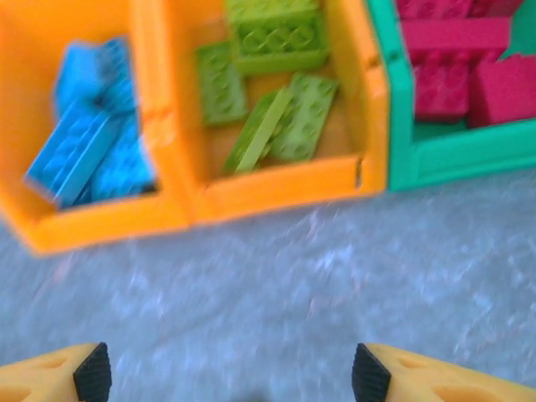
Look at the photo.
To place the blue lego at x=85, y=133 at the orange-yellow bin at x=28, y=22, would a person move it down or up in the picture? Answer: up
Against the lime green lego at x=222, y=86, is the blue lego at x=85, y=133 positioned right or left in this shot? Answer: left
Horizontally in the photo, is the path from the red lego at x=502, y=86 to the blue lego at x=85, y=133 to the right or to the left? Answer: left
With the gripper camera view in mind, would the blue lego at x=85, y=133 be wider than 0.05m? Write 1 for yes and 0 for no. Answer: 0
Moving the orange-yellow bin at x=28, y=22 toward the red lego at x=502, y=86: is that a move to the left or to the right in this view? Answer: right
